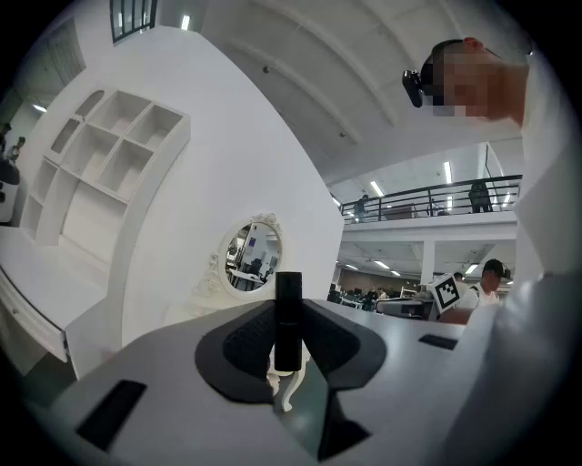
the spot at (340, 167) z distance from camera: 517cm
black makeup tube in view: yes
